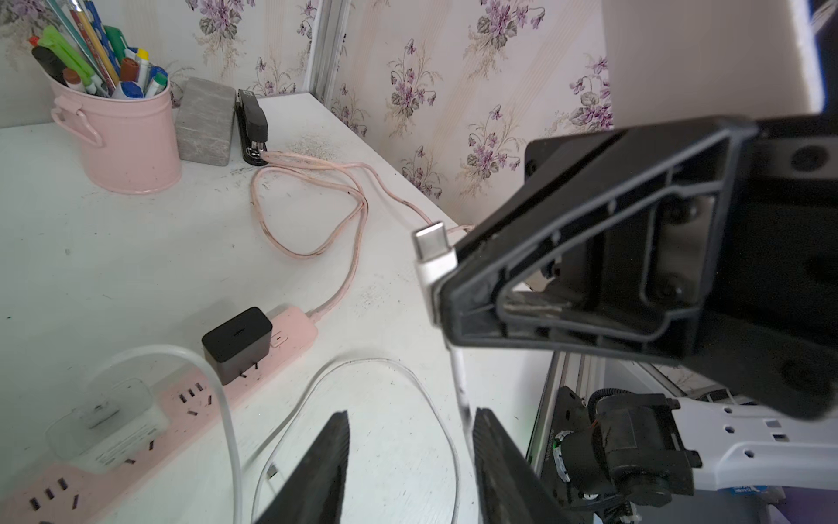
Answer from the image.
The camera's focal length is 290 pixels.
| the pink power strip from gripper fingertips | 262 millimeters |
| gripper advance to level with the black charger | 120 millimeters |
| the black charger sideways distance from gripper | 143 millimeters left |
